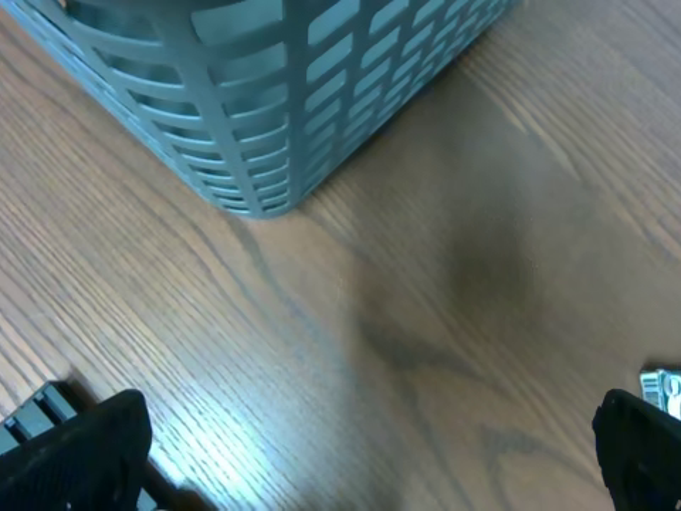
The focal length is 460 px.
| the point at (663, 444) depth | 70mm |
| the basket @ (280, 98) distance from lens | 178mm |
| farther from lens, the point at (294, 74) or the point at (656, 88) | the point at (656, 88) |
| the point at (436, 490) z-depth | 310mm |
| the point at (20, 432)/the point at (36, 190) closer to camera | the point at (20, 432) |
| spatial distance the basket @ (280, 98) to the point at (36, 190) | 269mm |
